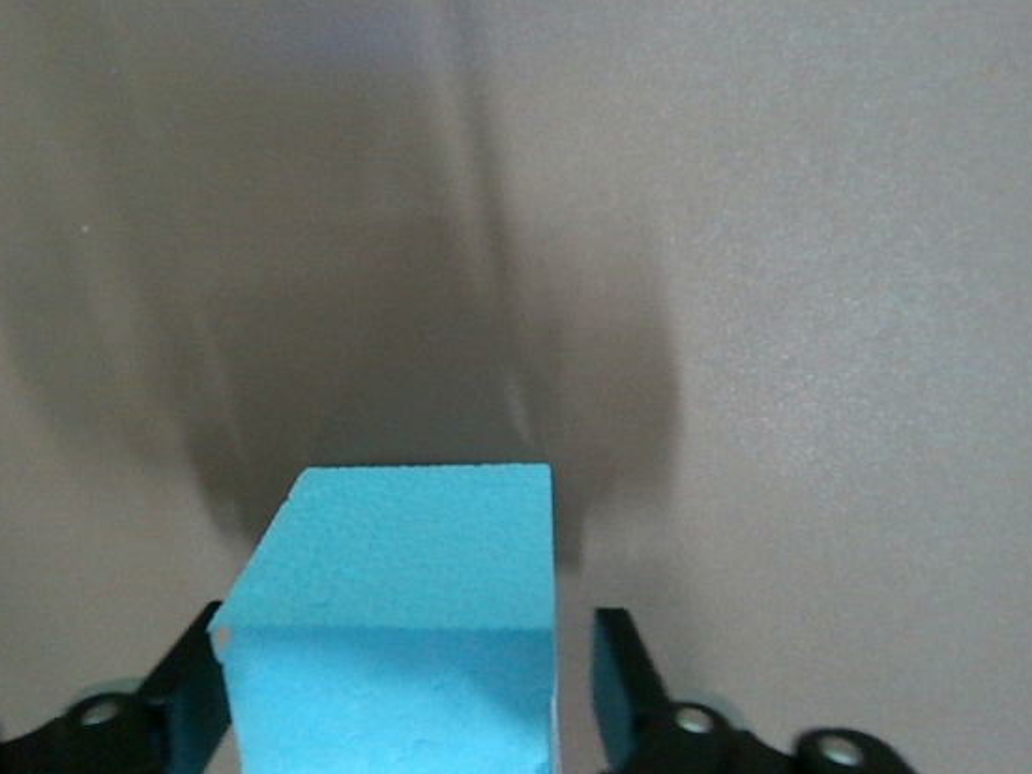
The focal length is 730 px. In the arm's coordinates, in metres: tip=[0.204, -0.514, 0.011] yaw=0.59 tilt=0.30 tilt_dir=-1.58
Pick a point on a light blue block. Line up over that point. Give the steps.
Light blue block: pixel (394, 673)
Going straight down, the gripper lands at: (437, 601)
Error right in the picture: about 0.007 m, after correcting for the viewing angle (in raw pixels, the point is left of the landing spot)
Error up in the picture: about 0.030 m, after correcting for the viewing angle (in raw pixels, the point is below the landing spot)
Picture right, in the arm's axes = (cos(yaw), sin(yaw)) = (cos(0.59), sin(0.59)) = (0.831, 0.556)
Picture up, in the arm's axes = (-sin(yaw), cos(yaw)) = (-0.556, 0.831)
Move = error right * picture right + error up * picture up = 0.007 * (0.831, 0.556) + 0.030 * (-0.556, 0.831) = (-0.011, 0.029) m
New position = tip + move = (0.204, -0.514) + (-0.011, 0.029) = (0.193, -0.485) m
Distance to move = sqrt((-0.011)^2 + 0.029^2) = 0.031 m
Already lined up (within 0.02 m)? 0.031 >= 0.02, so no
